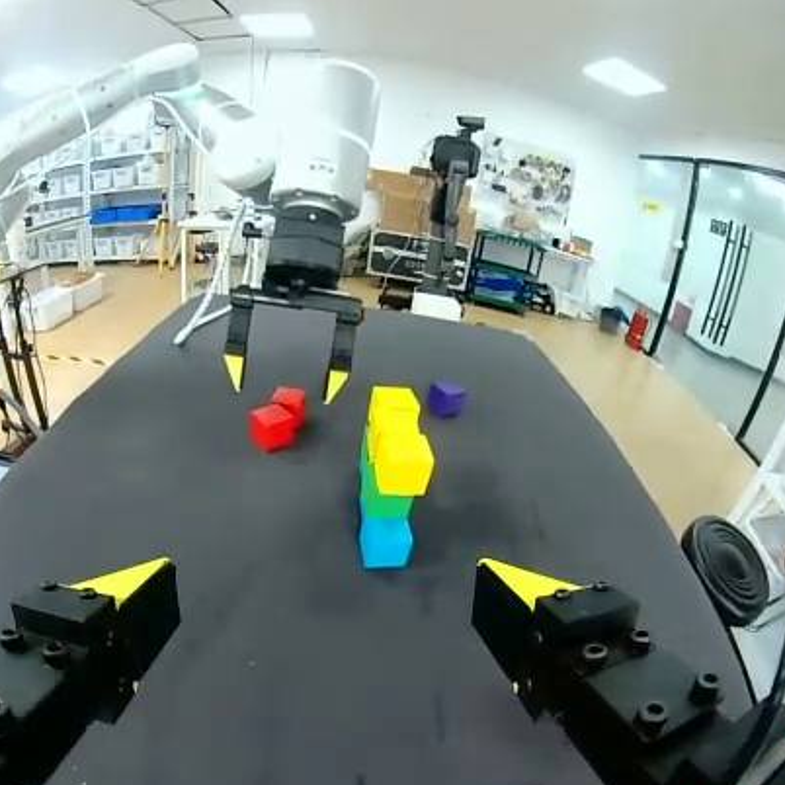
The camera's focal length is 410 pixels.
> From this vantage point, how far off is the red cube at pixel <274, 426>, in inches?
14.7 inches
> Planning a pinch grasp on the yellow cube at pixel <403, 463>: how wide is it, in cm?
3.9 centimetres
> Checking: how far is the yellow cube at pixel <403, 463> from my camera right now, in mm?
253 millimetres
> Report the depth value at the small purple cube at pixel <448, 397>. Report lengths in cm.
45.9 centimetres
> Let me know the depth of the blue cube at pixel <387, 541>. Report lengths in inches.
10.7 inches
